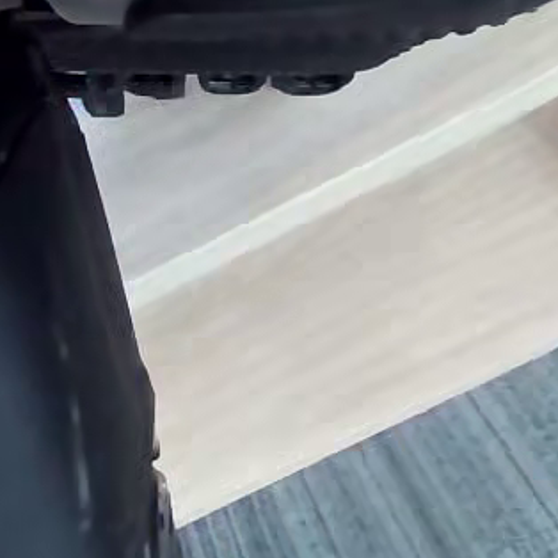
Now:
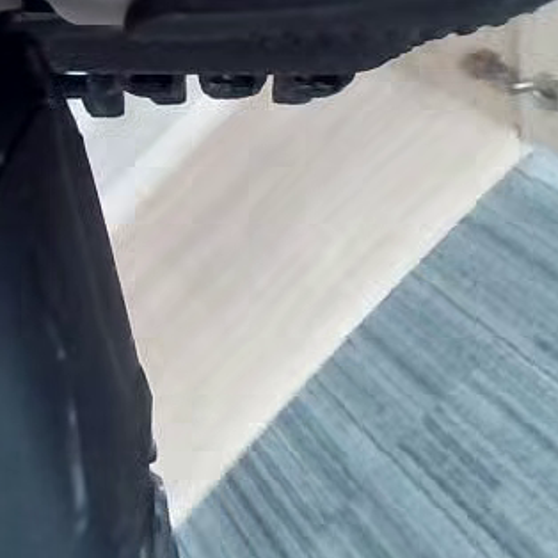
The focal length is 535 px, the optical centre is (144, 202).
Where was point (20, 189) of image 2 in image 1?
on the gripper
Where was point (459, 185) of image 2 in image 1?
out of view
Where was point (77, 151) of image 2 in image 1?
on the gripper
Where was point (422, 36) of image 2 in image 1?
on the gripper
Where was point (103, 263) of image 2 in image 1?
on the gripper
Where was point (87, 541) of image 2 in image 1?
on the gripper
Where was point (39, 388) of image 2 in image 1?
on the gripper
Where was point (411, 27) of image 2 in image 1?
on the gripper
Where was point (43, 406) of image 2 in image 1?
on the gripper
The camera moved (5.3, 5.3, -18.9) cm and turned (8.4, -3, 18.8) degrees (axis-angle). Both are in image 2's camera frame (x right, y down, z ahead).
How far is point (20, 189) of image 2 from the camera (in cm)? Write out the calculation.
Same point in image 1: it moves with the camera, so can't triangulate
Estimated depth ~ 6.3 cm
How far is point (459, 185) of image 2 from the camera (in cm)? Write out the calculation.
Same point in image 1: out of view, so can't triangulate
Estimated depth ~ 62.2 cm
